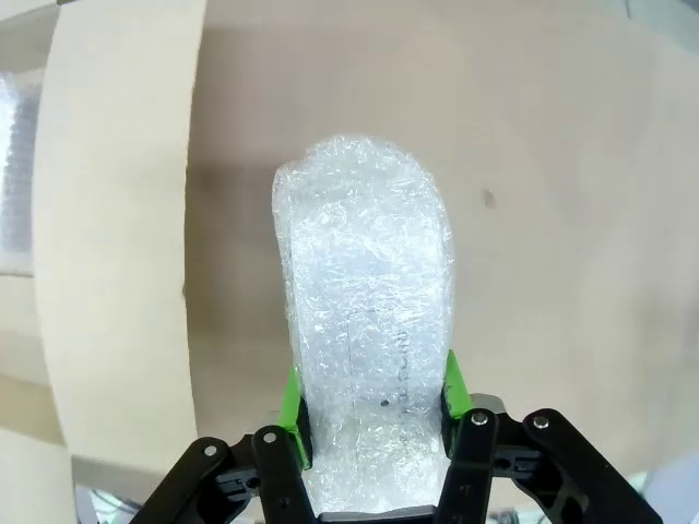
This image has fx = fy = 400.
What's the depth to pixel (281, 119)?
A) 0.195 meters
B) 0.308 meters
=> B) 0.308 meters
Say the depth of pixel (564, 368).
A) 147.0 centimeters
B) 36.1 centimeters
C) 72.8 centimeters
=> B) 36.1 centimeters
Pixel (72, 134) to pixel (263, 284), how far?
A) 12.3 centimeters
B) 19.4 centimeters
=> B) 19.4 centimeters
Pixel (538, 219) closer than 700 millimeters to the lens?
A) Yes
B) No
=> A) Yes
